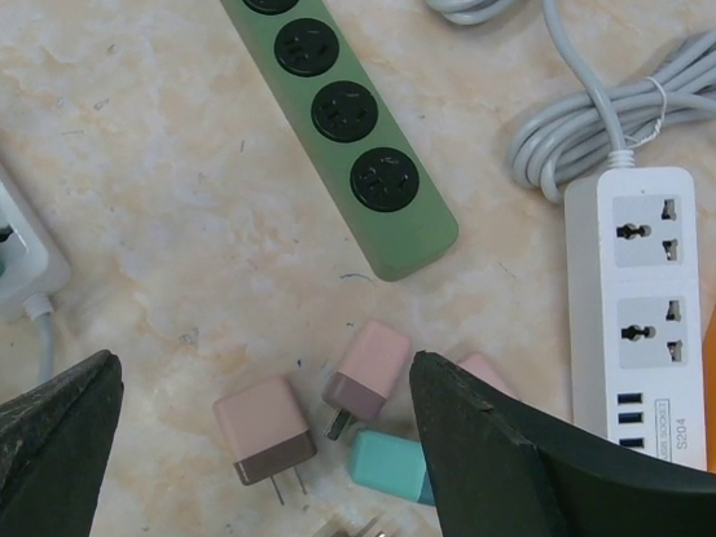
Question: If you edit the photo so the green socket strip @ column 396, row 215 and the white power strip @ column 629, row 210 trade places, would the white power strip @ column 629, row 210 then be on the left or right of the green socket strip @ column 396, row 215?
Answer: left

Question: Would shifting the white power strip @ column 629, row 210 a little to the right in the picture bring it closer to the green socket strip @ column 396, row 215 there?
Answer: no

